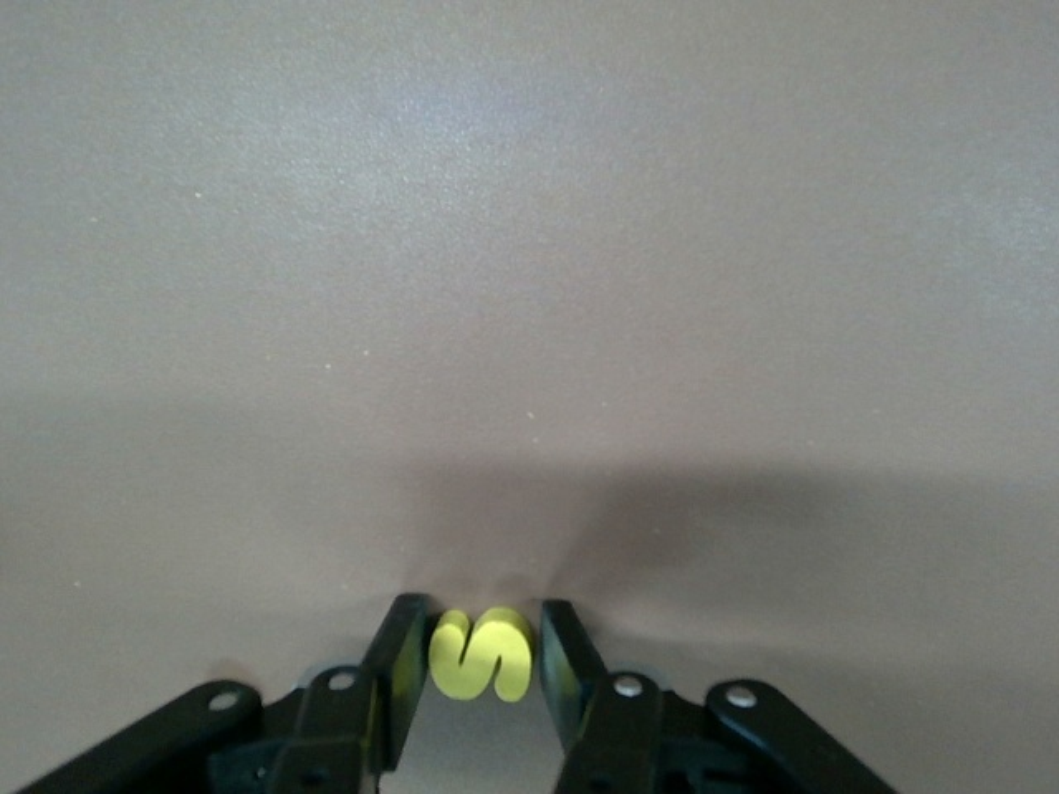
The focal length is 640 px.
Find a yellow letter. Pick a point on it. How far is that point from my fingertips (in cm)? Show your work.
Where the fingertips would meet: pixel (491, 632), depth ≈ 16.4 cm
Yellow letter: pixel (498, 649), depth ≈ 14.9 cm
Forward = object depth - fingertip depth = 14.9 - 16.4 = -1.5 cm
Right of the fingertips ≈ 0.3 cm
Down from the fingertips ≈ -0.2 cm
Distance = √(forward² + right² + down²) = √((-1.5)² + 0.3² + (-0.2)²) = 1.5 cm
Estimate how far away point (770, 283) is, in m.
0.146
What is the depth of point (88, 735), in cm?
16.8
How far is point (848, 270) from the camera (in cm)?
14.5
